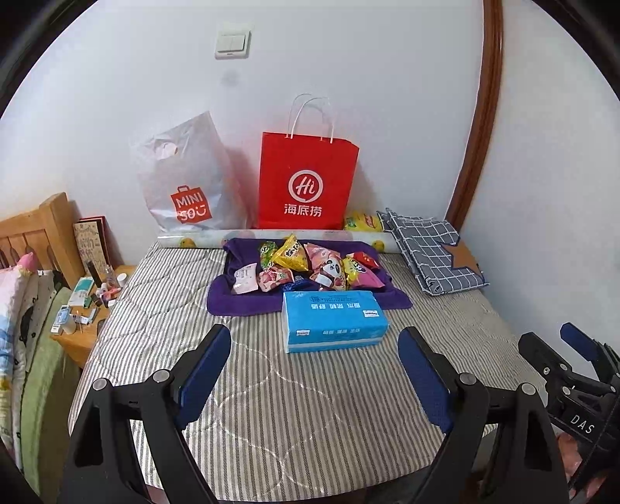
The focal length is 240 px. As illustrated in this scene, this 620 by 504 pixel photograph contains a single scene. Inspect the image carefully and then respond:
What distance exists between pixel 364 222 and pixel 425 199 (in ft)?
0.880

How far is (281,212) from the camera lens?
23.55 inches

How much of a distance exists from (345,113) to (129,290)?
68.6 centimetres

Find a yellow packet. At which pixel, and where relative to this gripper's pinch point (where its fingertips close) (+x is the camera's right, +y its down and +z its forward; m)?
[364, 223], offset (0.151, -0.156, 0.570)

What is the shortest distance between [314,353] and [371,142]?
586 millimetres

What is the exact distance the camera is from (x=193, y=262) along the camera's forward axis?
501 mm

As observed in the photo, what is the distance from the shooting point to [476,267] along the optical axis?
59.5 cm

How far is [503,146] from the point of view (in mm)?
514

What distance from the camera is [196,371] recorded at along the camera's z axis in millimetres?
72

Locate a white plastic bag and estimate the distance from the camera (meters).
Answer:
[182, 182], 0.460 meters

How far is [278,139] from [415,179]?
1.561ft

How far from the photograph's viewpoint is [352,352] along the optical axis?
1.190ft

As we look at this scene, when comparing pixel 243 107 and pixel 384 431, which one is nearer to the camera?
pixel 384 431

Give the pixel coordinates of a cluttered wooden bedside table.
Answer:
[85, 306]

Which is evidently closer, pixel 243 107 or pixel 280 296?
pixel 280 296

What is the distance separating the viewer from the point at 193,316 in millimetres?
374

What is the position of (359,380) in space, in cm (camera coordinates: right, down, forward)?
(6.7, 17.3, 31.7)

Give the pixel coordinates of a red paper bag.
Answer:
(308, 182)

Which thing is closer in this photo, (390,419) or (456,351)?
(390,419)

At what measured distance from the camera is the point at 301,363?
1.092 feet

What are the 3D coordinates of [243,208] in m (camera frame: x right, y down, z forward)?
(-0.185, -0.144, 0.590)

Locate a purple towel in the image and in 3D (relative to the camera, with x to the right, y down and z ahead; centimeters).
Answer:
[232,302], at (-13.7, 6.6, 38.0)

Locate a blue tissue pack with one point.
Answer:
(333, 318)
